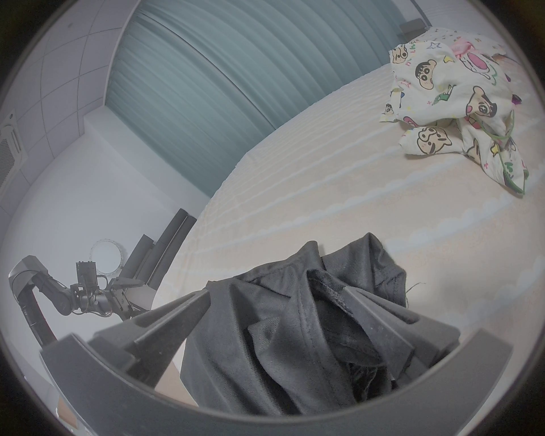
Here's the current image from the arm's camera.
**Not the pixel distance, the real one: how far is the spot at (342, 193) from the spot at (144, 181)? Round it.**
Approx. 8 feet

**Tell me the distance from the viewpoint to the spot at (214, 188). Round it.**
Approx. 7 feet

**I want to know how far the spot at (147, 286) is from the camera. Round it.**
Approx. 5 feet

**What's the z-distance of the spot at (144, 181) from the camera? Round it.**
Approx. 6 feet

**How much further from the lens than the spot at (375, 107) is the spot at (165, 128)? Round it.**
Approx. 4 feet

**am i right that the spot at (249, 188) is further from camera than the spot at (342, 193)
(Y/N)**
Y

